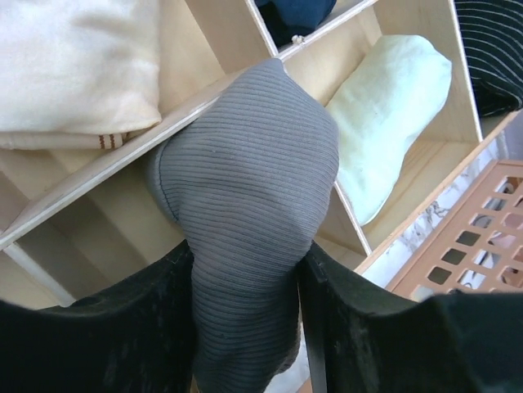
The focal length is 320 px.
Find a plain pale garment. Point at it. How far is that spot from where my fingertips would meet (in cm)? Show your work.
Where the fingertips would meet: at (251, 241), depth ≈ 14.9 cm
Plain pale garment: at (382, 108), depth ≈ 16.5 cm
Ahead = object depth − fingertip depth = 16.5 − 14.9 = 1.6 cm
Right of the fingertips ≈ 6.7 cm
Down from the fingertips ≈ -6.6 cm
Distance = √(ahead² + right² + down²) = √(1.6² + 6.7² + (-6.6)²) = 9.5 cm
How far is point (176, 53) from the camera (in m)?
0.15
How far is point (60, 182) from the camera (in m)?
0.13
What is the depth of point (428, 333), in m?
0.04
